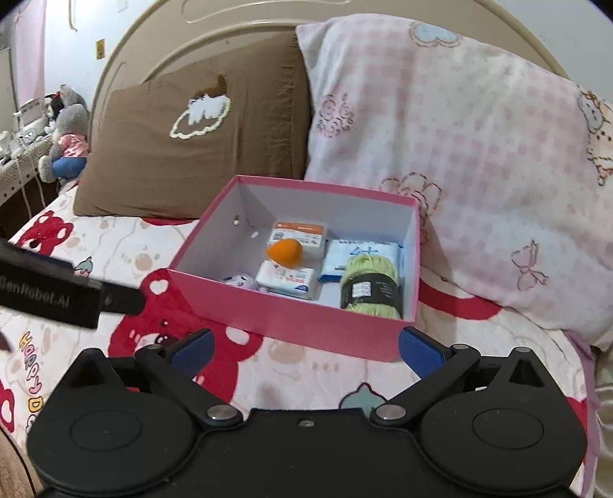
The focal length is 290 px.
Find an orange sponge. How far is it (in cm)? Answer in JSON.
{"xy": [286, 251], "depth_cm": 39.8}
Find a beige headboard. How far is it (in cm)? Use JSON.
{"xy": [218, 30], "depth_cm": 42.6}
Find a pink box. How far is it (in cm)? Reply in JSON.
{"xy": [228, 241], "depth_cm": 44.8}
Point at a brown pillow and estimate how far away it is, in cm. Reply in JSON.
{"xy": [233, 113], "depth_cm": 42.0}
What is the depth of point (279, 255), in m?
0.40
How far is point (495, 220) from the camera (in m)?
0.33
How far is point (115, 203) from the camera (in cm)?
53.3
